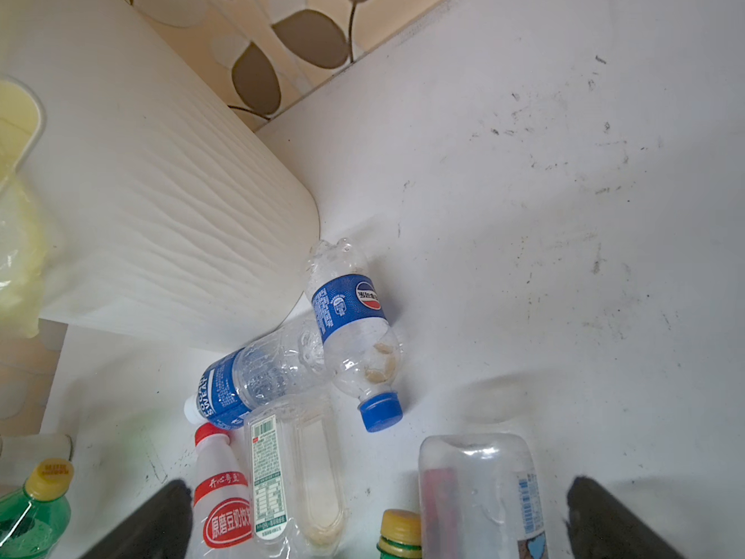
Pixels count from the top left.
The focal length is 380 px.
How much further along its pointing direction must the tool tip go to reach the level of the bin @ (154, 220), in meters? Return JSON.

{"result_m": 0.196}

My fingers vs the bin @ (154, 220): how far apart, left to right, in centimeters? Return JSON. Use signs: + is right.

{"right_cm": -16.0}

